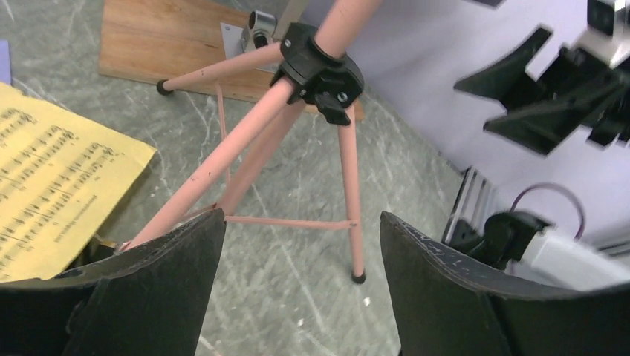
> Along the approach direction, how far is the yellow page past the fingertips?
approximately 129 millimetres
> How far must the arm move sideways so the gripper is aligned with the yellow page?
left: 235 millimetres
